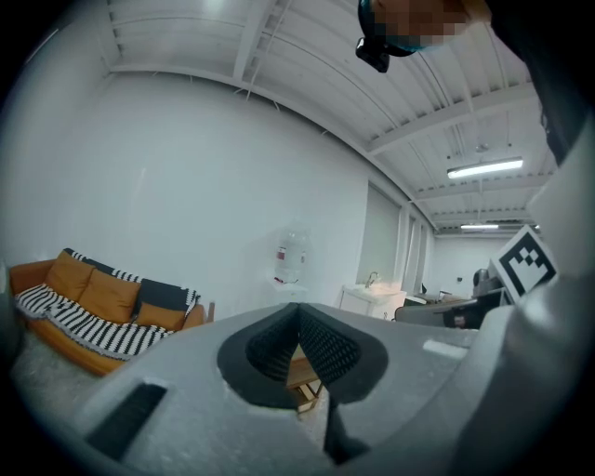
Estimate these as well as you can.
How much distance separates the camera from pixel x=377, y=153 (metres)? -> ~1.98m
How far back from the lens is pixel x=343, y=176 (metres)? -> ~1.82m
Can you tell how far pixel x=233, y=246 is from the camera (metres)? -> ~1.16m
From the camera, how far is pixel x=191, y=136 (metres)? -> ~0.95m
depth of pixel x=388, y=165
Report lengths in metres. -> ~2.21m
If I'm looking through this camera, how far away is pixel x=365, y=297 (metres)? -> ~1.48m
